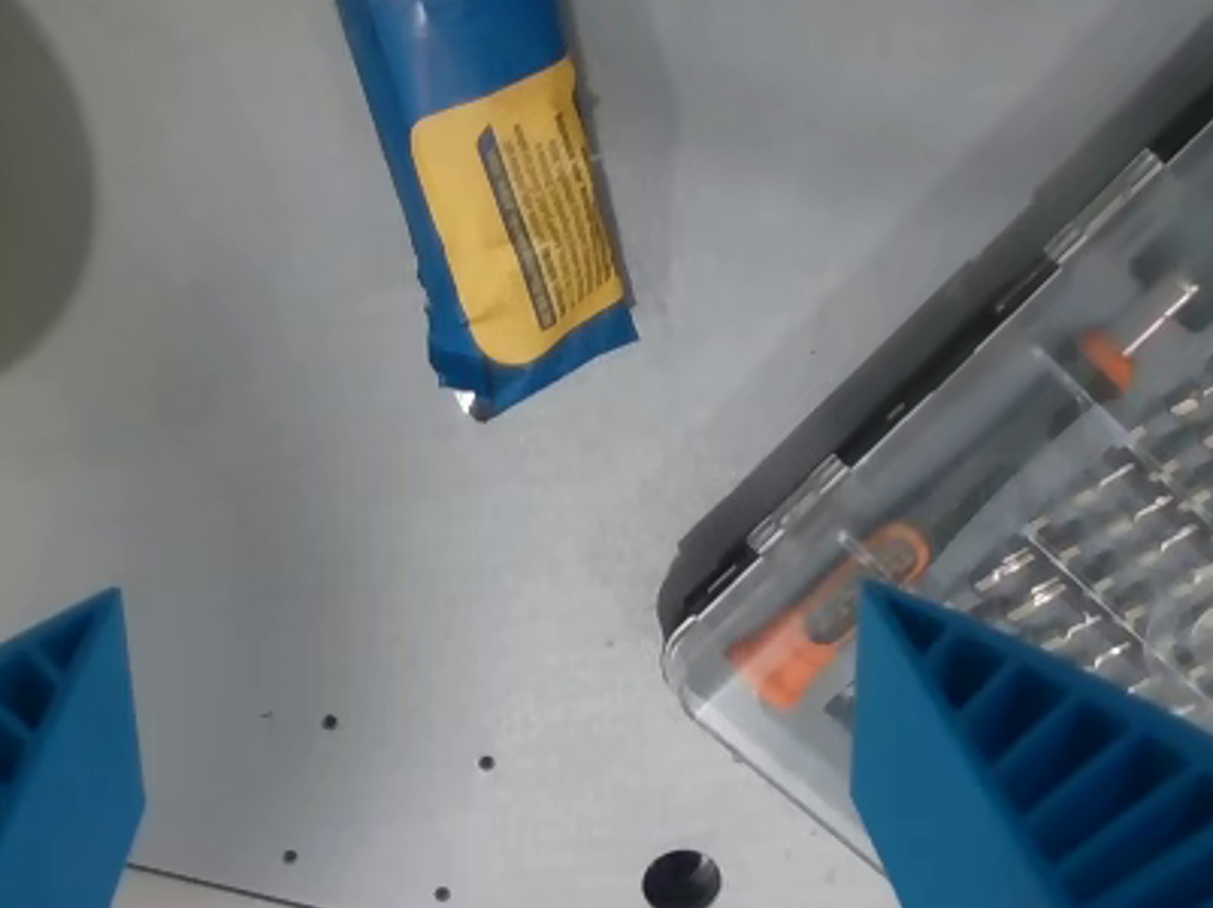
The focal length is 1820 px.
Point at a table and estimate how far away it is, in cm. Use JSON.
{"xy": [285, 564], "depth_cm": 38.7}
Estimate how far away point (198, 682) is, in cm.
39.8
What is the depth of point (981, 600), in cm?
37.1
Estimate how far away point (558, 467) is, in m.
0.378
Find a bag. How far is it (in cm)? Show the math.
Location: (473, 125)
Edges: (383, 145), (579, 91)
Size in the image = √((579 - 383)² + (145 - 91)²) = 203 px
True size ≈ 3.6 cm
Depth = focal length × true size / size in the image = 1820 × 3.6 / 203 = 32.3 cm
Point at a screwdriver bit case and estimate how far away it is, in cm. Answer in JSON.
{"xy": [1129, 446], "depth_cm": 35.9}
